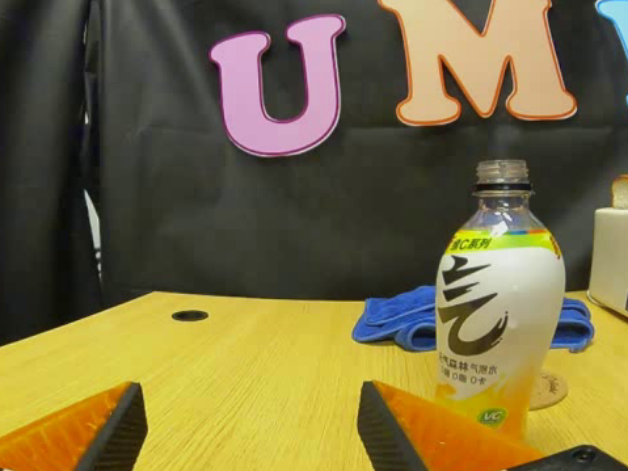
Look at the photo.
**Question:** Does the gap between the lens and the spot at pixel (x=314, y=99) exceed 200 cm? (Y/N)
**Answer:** N.

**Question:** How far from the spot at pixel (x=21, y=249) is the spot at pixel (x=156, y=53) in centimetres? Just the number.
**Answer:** 54.1

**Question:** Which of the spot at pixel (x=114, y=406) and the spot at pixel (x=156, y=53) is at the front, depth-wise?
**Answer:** spot at pixel (x=114, y=406)

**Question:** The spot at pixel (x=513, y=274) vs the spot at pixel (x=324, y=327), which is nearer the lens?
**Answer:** spot at pixel (x=513, y=274)

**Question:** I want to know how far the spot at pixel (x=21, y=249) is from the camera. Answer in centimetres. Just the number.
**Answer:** 62.7

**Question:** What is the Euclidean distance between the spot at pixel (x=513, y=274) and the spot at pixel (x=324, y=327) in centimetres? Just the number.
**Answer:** 44.6

